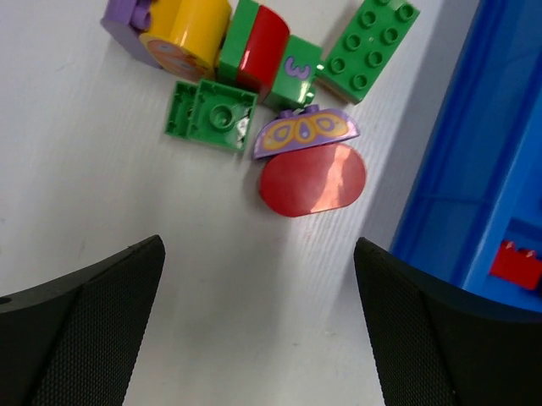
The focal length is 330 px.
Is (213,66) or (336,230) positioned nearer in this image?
(213,66)

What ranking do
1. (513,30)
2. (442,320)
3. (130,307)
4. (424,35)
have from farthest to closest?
1. (424,35)
2. (513,30)
3. (130,307)
4. (442,320)

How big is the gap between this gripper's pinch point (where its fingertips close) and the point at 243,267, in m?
0.082

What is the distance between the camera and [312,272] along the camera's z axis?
231 mm

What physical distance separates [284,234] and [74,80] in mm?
166

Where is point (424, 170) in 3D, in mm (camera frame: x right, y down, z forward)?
(106, -26, 229)

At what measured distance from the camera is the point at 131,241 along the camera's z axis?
218 millimetres

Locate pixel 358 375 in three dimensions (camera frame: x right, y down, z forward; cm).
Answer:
(6.4, 12.4, 24.2)

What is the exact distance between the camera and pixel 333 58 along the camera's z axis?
0.187 metres

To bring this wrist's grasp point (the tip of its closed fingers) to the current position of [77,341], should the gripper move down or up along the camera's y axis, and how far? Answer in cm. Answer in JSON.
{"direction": "down", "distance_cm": 1.8}

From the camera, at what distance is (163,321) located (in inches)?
8.86

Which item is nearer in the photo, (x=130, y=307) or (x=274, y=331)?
(x=130, y=307)

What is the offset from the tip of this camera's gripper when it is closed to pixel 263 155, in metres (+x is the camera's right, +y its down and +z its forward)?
(0.002, -0.047, 0.040)

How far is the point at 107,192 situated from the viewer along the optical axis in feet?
0.700

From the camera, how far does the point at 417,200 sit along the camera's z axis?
0.225m

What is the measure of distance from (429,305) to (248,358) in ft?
0.601

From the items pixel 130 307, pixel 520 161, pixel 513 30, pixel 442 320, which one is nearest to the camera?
pixel 442 320

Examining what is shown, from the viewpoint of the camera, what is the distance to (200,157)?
0.217 m

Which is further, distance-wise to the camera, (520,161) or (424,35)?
(424,35)

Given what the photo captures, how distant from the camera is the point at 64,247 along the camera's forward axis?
8.44 inches

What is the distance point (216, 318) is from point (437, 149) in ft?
0.623

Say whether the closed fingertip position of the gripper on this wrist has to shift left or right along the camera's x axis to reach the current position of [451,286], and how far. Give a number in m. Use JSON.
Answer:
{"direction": "right", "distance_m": 0.057}

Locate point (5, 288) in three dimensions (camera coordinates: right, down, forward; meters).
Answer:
(-0.173, 0.053, 0.214)

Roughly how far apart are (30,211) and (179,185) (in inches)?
3.80

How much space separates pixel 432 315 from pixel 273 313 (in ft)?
0.543

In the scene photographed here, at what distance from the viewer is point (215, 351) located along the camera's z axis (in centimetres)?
23.0

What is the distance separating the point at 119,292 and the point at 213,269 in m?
0.117
